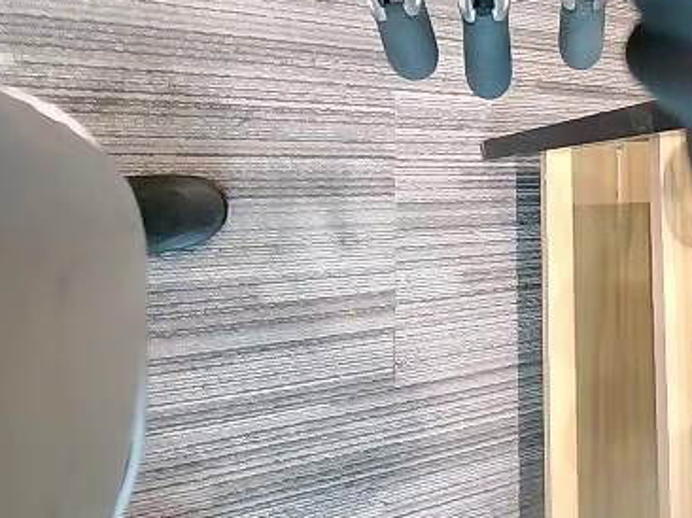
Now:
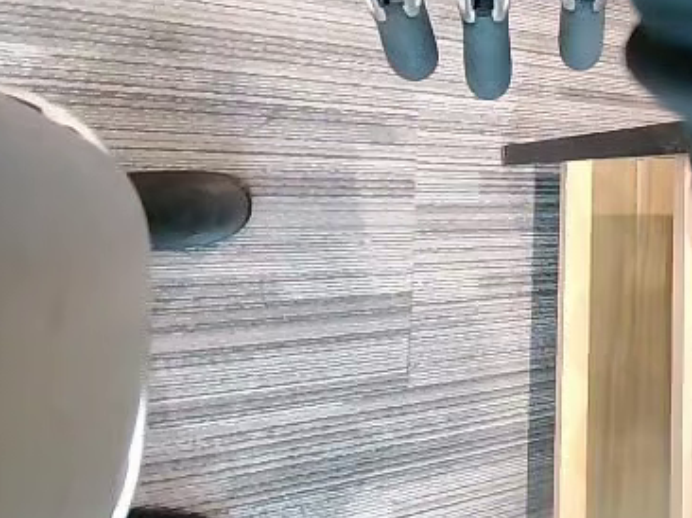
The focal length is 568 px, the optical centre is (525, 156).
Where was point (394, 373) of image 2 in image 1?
[379, 373]
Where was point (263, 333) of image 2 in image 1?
[244, 337]
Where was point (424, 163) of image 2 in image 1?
[404, 160]
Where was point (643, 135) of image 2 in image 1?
[616, 120]
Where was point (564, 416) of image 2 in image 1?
[553, 410]
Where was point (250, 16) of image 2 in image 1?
[220, 17]
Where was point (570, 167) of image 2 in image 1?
[549, 159]
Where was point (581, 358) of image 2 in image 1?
[567, 349]
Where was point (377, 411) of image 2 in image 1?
[363, 411]
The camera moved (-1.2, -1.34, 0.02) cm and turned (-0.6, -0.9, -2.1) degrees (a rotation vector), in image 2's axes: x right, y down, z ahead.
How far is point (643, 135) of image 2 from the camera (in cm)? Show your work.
Same point in image 1: (616, 120)
Lens distortion: small
With the camera's turn undone = (616, 120) rotated by (0.6, 0.9, 2.1) degrees = (627, 117)
Parallax in y = 117 - 135 = -18 px
Pixels from centre = 117 - 156 = -39 px
Depth = (focal length * move down - pixels from centre * move ahead) / parallax = (568 * (-1.34) - (-39) * 0.02) / (-18) = (-761.12 - (-0.78)) / (-18) = -760.34 / (-18) = 42.2 cm
